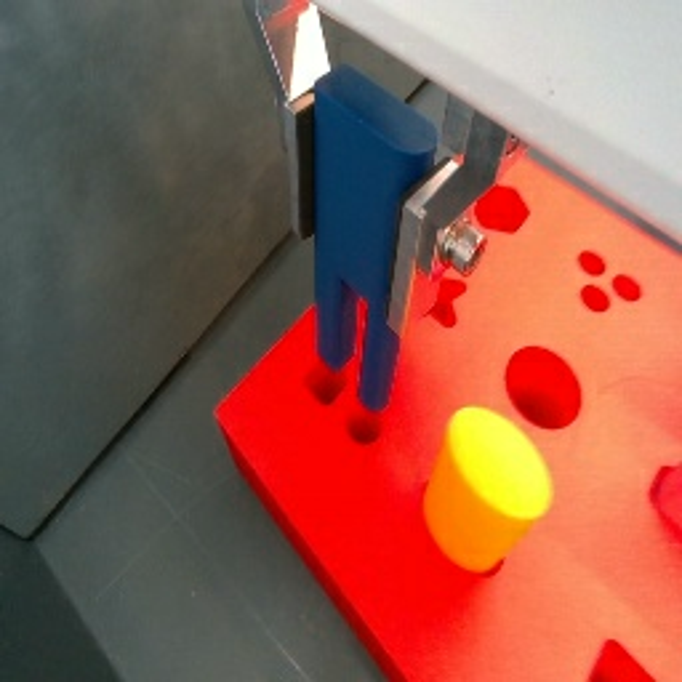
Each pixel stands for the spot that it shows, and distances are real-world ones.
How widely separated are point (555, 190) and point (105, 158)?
0.273 m

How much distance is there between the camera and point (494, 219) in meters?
0.277

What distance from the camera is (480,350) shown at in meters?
0.210

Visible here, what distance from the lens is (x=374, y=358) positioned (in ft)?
0.515

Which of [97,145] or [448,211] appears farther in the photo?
[97,145]

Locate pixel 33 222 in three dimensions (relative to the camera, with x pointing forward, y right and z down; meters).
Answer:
(0.220, -0.160, -0.048)

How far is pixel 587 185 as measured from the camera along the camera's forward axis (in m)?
0.338

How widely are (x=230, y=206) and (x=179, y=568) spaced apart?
0.173 m

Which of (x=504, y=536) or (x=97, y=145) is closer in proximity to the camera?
(x=504, y=536)

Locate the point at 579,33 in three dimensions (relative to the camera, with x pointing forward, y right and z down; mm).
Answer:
(62, 37, -35)

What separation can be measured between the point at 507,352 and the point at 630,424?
0.058m

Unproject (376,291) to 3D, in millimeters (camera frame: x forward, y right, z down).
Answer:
(136, 14, -13)

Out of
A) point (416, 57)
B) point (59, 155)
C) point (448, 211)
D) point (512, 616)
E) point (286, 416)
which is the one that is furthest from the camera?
point (59, 155)

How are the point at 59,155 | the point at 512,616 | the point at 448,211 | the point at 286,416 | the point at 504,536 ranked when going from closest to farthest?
the point at 448,211 < the point at 504,536 < the point at 512,616 < the point at 286,416 < the point at 59,155

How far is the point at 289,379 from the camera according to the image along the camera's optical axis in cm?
20.6

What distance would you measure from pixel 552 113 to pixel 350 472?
141mm

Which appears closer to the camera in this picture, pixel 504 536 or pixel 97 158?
pixel 504 536

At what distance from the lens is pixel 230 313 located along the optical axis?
0.288m

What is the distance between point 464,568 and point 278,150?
0.242 m

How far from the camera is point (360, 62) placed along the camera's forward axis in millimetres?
350

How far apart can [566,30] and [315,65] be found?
0.080 metres

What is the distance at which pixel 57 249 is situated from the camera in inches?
8.90

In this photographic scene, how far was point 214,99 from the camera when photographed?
0.909 ft
